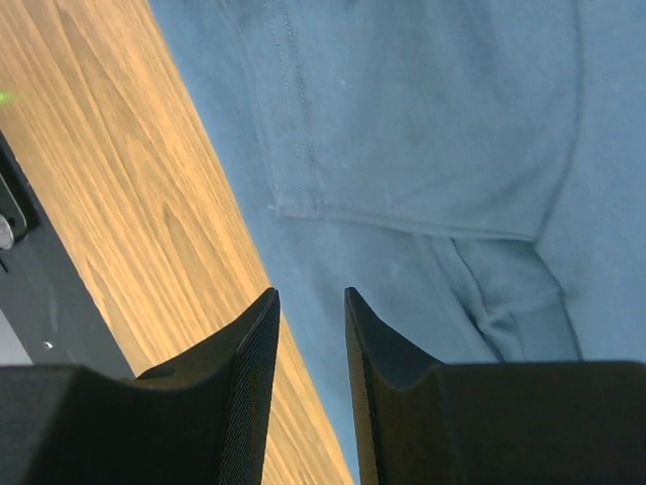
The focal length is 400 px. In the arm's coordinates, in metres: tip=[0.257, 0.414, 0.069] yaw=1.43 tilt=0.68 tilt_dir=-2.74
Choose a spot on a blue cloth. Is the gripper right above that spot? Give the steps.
Blue cloth: pixel (431, 156)
Where the gripper would land: (351, 258)
Error right in the picture ≈ 0.034 m
Error up in the picture ≈ 0.049 m
Picture right, in the arm's axes = (cos(yaw), sin(yaw)) = (cos(1.43), sin(1.43)) = (0.140, 0.990)
Picture up, in the arm's axes = (-sin(yaw), cos(yaw)) = (-0.990, 0.140)
Move = error right * picture right + error up * picture up = 0.034 * (0.140, 0.990) + 0.049 * (-0.990, 0.140) = (-0.044, 0.041) m
Target = tip + move = (0.257, 0.414) + (-0.044, 0.041) = (0.213, 0.455) m
Length of the move = sqrt((-0.044)^2 + 0.041^2) = 0.060 m
Lined up (within 0.02 m)? 0.060 >= 0.02, so no
